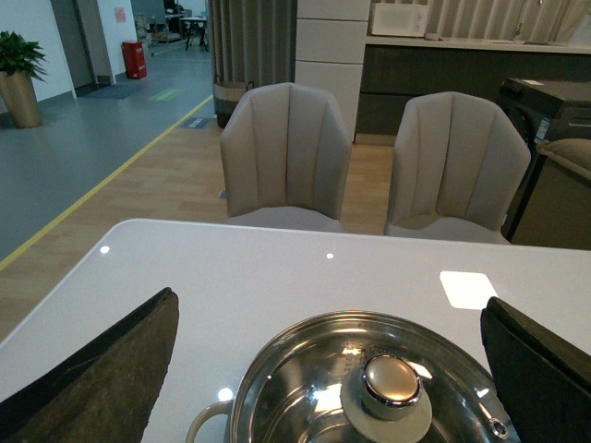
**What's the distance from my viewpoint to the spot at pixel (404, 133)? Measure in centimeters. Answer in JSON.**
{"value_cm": 131.4}

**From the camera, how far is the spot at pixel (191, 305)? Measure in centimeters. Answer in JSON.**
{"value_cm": 60.2}

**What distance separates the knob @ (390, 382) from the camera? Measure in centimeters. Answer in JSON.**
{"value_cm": 26.0}

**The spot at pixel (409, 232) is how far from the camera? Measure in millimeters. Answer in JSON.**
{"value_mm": 1387}

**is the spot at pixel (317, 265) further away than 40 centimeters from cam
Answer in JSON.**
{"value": true}

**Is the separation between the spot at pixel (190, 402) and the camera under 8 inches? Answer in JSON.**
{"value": false}

